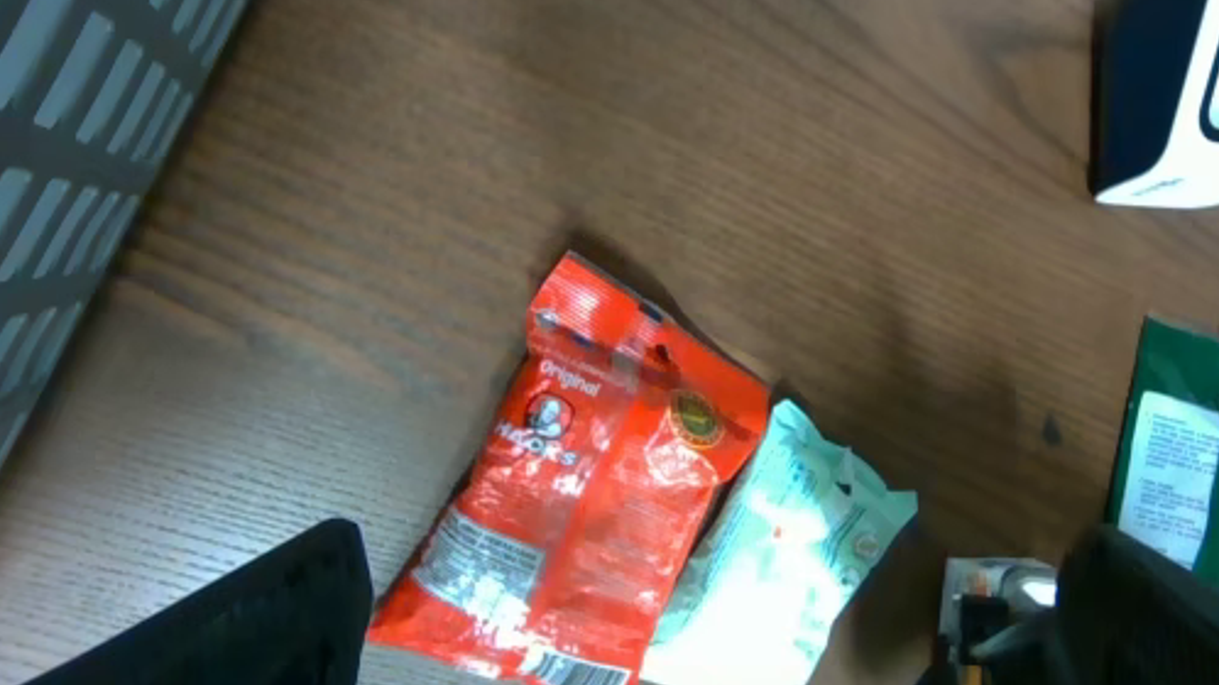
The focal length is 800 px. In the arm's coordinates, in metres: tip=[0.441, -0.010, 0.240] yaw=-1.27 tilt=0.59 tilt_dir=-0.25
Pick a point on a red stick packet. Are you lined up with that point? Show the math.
Red stick packet: pixel (532, 598)
Where the gripper would land: (512, 394)
Offset right in the picture: about 0.008 m
Offset up in the picture: about -0.076 m
Picture right, in the arm's axes = (cos(yaw), sin(yaw)) = (cos(-1.27), sin(-1.27)) = (0.296, -0.955)
Picture up, in the arm's axes = (-sin(yaw), cos(yaw)) = (0.955, 0.296)
Move = offset right * picture right + offset up * picture up = 0.008 * (0.296, -0.955) + (-0.076) * (0.955, 0.296) = (-0.070, -0.030) m
New position = tip + move = (0.441, -0.010) + (-0.070, -0.030) = (0.371, -0.040) m
Distance to move = sqrt((-0.070)^2 + (-0.030)^2) = 0.076 m
Lined up (within 0.02 m)? 0.076 >= 0.02, so no
